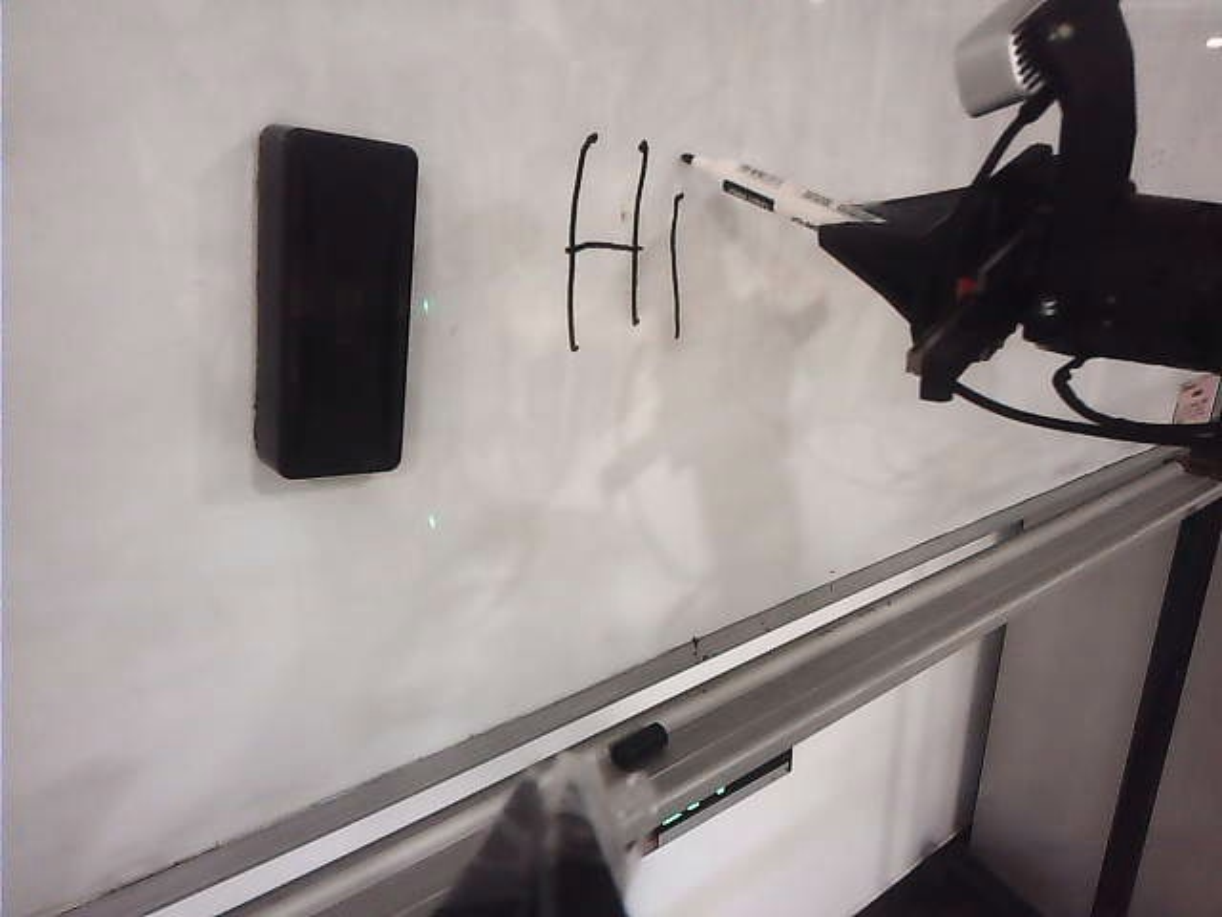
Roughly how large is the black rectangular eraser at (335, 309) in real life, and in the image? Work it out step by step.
Real span ~ 12.4 cm
Opposite edges: (333, 475), (338, 135)
Span in pixels = sqrt((338 - 333)**2 + (475 - 135)**2) = 340 px
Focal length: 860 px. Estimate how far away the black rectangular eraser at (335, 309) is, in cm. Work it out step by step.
Depth = focal length * real span / span in pixels = 860 * 12.4 / 340 = 31.4 cm
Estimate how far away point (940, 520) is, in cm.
69.9
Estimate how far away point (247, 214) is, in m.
0.311
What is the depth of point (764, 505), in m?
0.549
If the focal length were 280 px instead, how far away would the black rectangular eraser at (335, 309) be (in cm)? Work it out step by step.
Depth = focal length * real span / span in pixels = 280 * 12.4 / 340 = 10.2 cm
